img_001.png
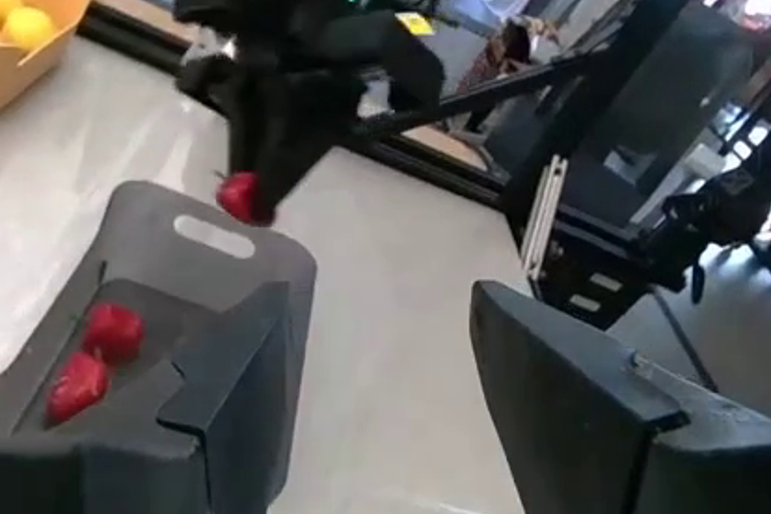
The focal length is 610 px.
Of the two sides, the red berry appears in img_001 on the left.
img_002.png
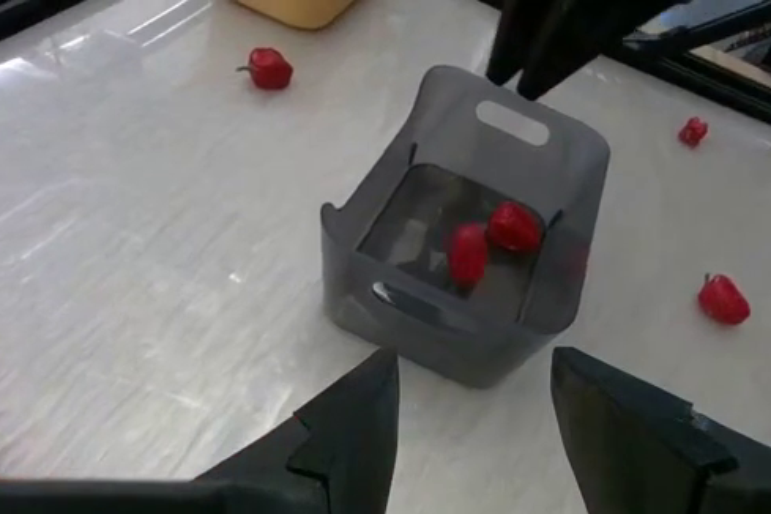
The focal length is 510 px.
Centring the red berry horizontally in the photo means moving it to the left.
